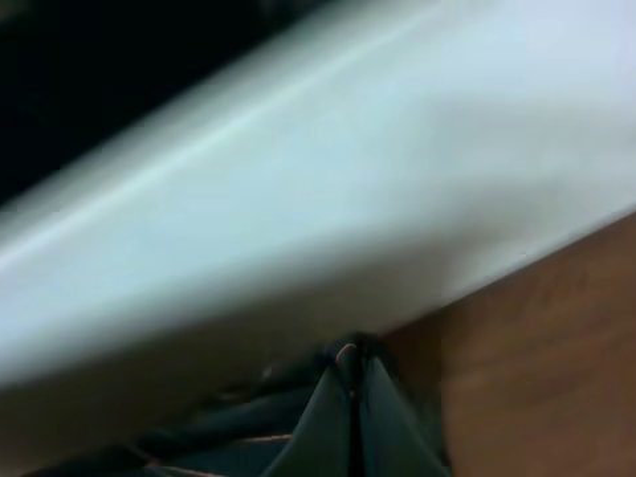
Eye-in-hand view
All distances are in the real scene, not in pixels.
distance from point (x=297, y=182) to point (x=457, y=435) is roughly 339 millimeters
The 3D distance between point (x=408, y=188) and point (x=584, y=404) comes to 298 millimeters.
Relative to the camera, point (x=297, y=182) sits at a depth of 377 millimeters.
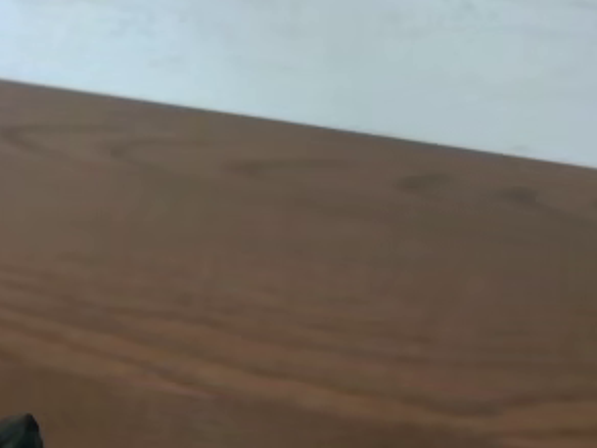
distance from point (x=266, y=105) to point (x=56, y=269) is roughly 268 millimeters
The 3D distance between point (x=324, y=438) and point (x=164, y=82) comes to 408 millimeters.
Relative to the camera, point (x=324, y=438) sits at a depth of 309 millimeters.
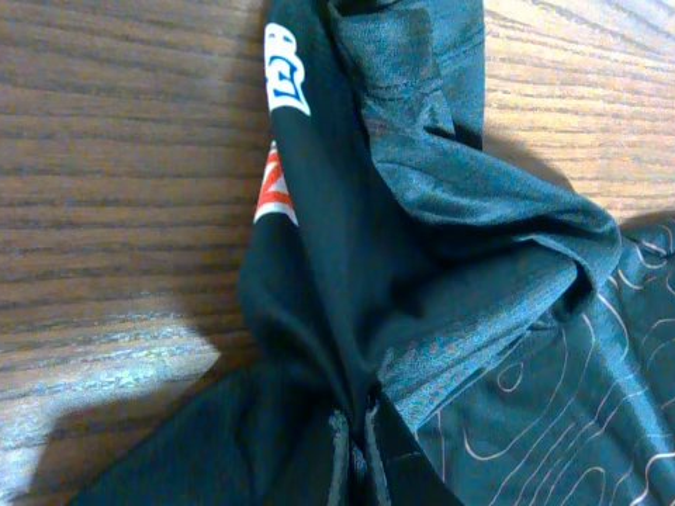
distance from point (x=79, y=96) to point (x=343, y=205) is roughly 69 millimeters
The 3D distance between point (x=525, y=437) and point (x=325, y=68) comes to 159 millimeters.
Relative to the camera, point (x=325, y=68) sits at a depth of 129 millimeters.
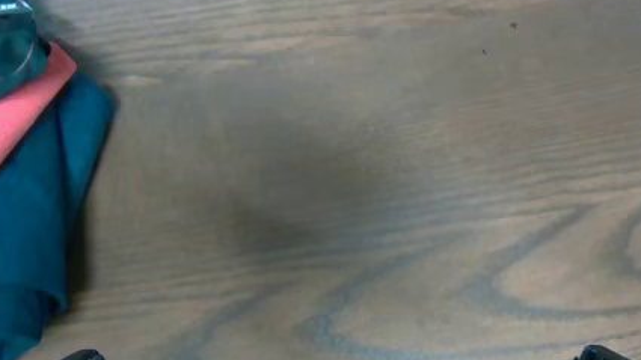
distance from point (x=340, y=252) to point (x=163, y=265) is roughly 120 millimeters
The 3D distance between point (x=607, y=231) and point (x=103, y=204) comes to 356 millimeters.
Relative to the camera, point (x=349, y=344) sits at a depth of 308 millimeters.
